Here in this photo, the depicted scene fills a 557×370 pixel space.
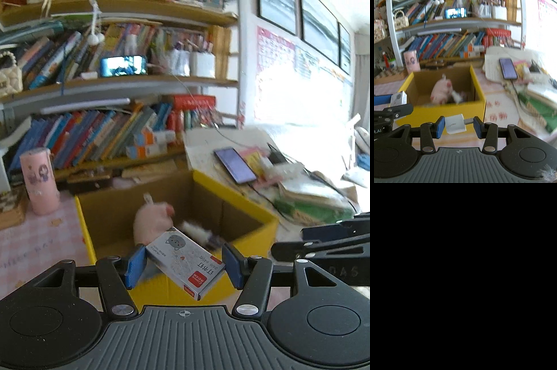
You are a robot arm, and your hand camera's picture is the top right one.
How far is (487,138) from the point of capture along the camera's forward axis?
69mm

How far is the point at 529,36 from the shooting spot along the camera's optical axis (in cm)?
90.9

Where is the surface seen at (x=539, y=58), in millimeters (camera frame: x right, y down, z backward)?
(748, -330, -824)

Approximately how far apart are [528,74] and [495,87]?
0.180 m

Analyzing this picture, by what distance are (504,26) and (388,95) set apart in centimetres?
108.7

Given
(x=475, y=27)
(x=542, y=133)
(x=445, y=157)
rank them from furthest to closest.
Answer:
(x=475, y=27) → (x=542, y=133) → (x=445, y=157)

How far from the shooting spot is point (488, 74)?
538mm

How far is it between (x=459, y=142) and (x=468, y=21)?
2.514ft

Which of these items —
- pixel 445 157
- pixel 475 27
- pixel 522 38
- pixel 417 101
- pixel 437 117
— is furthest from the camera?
pixel 475 27

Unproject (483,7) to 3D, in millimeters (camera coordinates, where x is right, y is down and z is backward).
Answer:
(129, -538, -508)

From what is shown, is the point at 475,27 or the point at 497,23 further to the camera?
the point at 475,27

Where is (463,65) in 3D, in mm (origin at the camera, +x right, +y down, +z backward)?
(-10, -177, -697)

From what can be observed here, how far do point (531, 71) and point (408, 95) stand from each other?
1.898 ft

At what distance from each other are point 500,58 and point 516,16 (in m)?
0.444

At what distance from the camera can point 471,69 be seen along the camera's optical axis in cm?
38.5

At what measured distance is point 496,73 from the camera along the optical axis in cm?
53.6

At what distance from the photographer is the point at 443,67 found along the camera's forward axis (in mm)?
624

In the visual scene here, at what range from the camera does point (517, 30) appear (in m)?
0.782

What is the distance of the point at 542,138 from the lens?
0.248 meters

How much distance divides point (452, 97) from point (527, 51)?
58.0 cm

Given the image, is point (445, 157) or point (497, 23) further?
point (497, 23)

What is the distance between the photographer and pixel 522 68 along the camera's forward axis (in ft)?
1.642

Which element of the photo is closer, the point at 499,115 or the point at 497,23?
the point at 499,115
